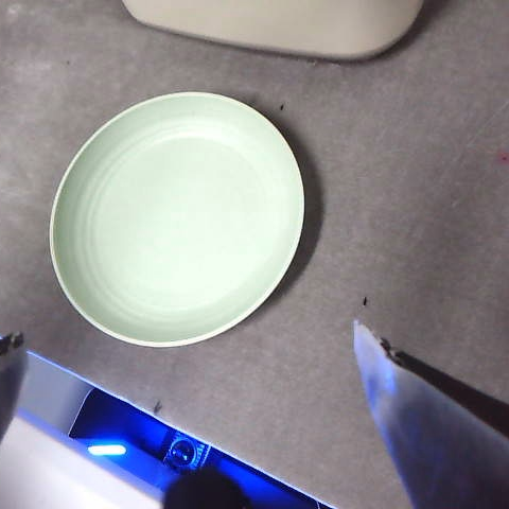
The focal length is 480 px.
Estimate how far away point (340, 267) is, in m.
0.333
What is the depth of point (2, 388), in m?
0.112
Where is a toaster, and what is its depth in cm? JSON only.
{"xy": [273, 22], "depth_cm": 34.5}
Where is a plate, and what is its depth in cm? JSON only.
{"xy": [177, 217], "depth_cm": 37.3}
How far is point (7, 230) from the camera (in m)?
0.420
